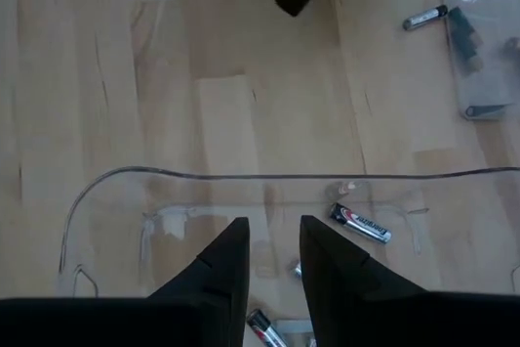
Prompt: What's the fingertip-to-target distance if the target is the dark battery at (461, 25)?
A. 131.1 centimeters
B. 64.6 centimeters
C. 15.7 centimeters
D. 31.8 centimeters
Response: D. 31.8 centimeters

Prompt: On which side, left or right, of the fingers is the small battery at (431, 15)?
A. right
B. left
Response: A. right

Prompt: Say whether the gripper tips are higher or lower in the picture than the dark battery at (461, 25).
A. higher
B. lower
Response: B. lower

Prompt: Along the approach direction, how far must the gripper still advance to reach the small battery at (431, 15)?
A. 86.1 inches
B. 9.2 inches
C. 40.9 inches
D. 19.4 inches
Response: B. 9.2 inches

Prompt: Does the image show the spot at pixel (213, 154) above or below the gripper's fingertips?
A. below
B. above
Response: B. above

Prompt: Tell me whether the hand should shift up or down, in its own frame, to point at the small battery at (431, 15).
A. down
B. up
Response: B. up

